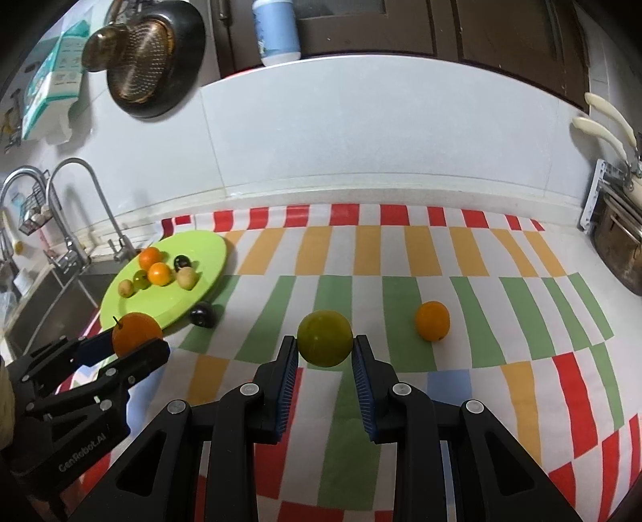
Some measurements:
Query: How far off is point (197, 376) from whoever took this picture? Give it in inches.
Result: It's 7.5 in away.
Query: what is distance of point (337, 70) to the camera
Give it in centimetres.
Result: It's roughly 24.6 cm from the lens.
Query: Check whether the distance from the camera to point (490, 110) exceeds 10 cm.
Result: yes
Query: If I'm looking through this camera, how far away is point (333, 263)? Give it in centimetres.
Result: It's roughly 29.2 cm from the lens.
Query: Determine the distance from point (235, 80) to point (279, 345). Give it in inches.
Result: About 14.2 in apart.
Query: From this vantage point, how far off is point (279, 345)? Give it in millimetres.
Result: The camera is 214 mm from point (279, 345).
